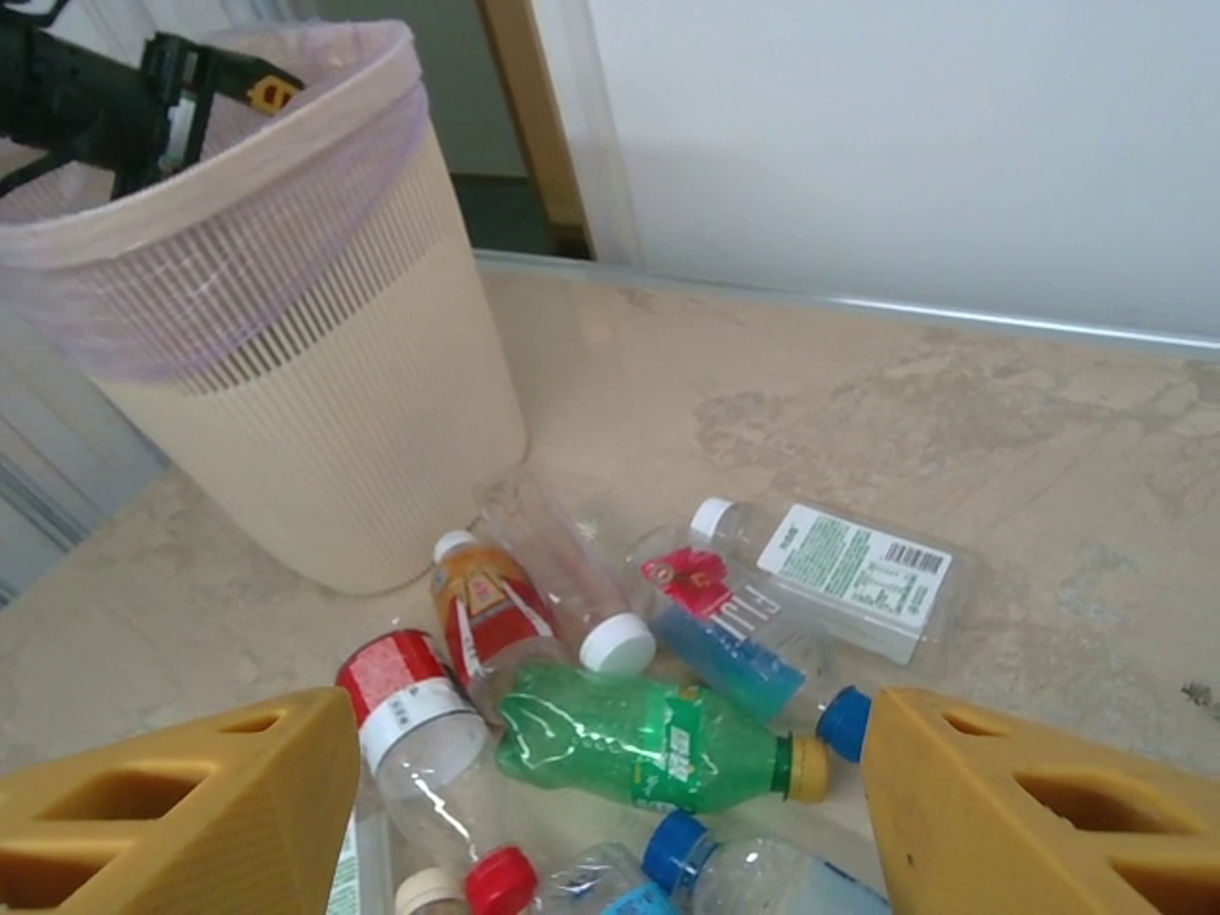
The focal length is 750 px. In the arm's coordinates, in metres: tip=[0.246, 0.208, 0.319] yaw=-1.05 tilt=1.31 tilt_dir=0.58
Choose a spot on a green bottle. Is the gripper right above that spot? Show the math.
Green bottle: at (649, 740)
Spot straight below the gripper: below the picture
Error right in the picture ≈ -0.039 m
Error up in the picture ≈ 0.123 m
Picture right, in the arm's axes = (cos(yaw), sin(yaw)) = (cos(-1.05), sin(-1.05)) = (0.498, -0.867)
Picture up, in the arm's axes = (-sin(yaw), cos(yaw)) = (0.867, 0.498)
Move = error right × picture right + error up × picture up = -0.039 × (0.498, -0.867) + 0.123 × (0.867, 0.498) = (0.087, 0.095) m
Goal = tip + move = (0.246, 0.208) + (0.087, 0.095) = (0.333, 0.303) m
Length of the move = √(0.087² + 0.095²) = 0.129 m
Lined up (within 0.02 m)? 0.129 ≥ 0.02, so no
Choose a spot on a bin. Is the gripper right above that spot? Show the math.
Bin: at (286, 363)
Spot straight below the gripper: below the picture
Error right in the picture ≈ -0.196 m
Error up in the picture ≈ 0.269 m
Picture right, in the arm's axes = (cos(yaw), sin(yaw)) = (cos(-1.05), sin(-1.05)) = (0.498, -0.867)
Picture up, in the arm's axes = (-sin(yaw), cos(yaw)) = (0.867, 0.498)
Move = error right × picture right + error up × picture up = -0.196 × (0.498, -0.867) + 0.269 × (0.867, 0.498) = (0.136, 0.304) m
Goal = tip + move = (0.246, 0.208) + (0.136, 0.304) = (0.382, 0.512) m
Length of the move = √(0.136² + 0.304²) = 0.333 m
Lined up (within 0.02 m)? 0.333 ≥ 0.02, so no
